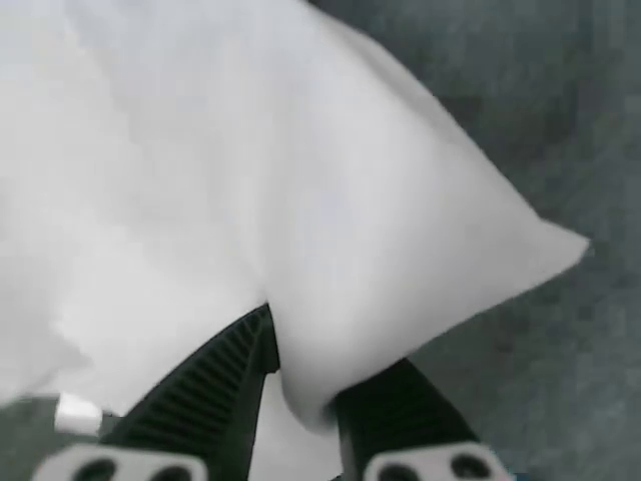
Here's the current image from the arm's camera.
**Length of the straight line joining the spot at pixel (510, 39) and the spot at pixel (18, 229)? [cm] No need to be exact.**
Straight line: 18 centimetres.

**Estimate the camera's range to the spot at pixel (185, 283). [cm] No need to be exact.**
It's 16 centimetres away.

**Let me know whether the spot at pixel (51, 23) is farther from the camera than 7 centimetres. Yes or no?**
yes

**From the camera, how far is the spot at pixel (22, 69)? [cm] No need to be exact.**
It's 14 centimetres away.

